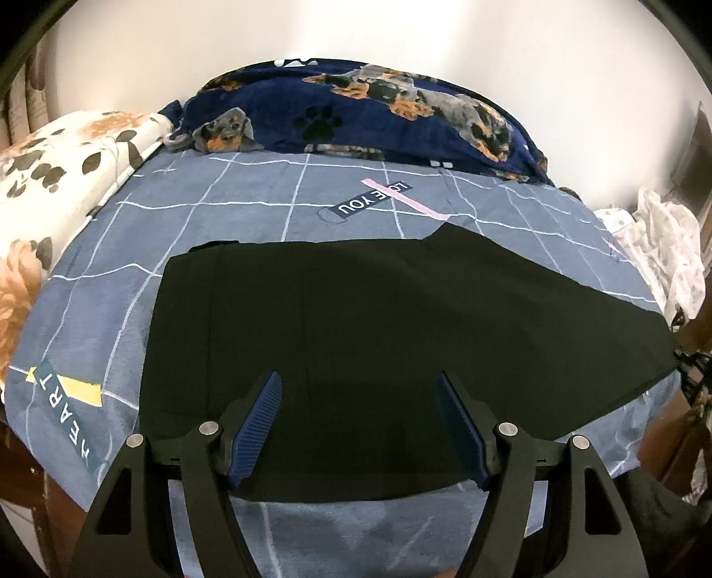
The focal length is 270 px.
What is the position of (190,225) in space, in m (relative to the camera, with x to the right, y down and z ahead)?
(-0.189, -0.086, 0.260)

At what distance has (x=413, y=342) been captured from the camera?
0.625 ft

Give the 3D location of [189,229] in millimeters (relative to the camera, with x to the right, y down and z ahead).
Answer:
(-186, -80, 257)

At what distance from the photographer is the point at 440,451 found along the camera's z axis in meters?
0.146

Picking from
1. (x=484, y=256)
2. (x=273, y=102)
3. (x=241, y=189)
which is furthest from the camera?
(x=273, y=102)

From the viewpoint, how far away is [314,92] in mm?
360

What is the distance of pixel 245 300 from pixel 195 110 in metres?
0.509

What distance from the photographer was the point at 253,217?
0.928 feet

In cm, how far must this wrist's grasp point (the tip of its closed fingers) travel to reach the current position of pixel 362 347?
5.1

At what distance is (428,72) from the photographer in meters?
0.444

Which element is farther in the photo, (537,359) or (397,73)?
(397,73)

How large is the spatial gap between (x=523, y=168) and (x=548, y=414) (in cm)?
57.0

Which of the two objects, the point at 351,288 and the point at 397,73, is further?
the point at 397,73

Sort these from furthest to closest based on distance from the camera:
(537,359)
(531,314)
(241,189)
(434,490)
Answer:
(241,189) → (531,314) → (537,359) → (434,490)

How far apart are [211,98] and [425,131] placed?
43.3 centimetres

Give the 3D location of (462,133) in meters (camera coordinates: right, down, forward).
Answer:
(0.196, -0.313, 0.413)

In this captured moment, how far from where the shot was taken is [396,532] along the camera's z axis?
110mm

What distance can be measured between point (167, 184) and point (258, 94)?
0.733 feet

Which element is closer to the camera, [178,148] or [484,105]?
[178,148]

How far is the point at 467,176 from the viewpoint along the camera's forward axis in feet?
1.454

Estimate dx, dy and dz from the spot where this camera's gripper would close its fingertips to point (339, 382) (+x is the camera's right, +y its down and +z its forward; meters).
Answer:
(-0.010, 0.015, 0.034)

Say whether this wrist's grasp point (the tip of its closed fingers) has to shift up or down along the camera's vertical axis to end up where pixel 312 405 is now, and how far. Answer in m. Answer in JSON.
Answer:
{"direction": "down", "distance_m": 0.027}

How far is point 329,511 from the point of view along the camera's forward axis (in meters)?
0.115

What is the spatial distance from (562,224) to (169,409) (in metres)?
0.657

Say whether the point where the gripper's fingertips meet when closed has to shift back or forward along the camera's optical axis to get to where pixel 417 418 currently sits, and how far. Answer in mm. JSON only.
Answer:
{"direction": "forward", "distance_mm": 28}

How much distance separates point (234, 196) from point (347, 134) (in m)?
0.217

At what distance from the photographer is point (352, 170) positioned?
1.262ft
